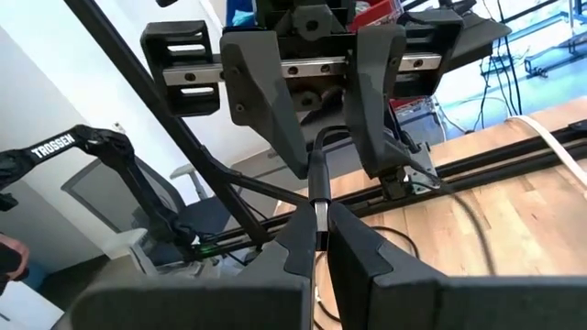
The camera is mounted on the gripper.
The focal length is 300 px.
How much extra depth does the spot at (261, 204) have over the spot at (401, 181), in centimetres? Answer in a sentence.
That's about 30 centimetres.

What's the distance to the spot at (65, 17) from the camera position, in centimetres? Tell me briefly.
About 246 centimetres from the camera.

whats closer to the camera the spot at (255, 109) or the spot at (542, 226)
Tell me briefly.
Going with the spot at (255, 109).

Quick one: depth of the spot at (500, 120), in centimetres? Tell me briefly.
200 centimetres.

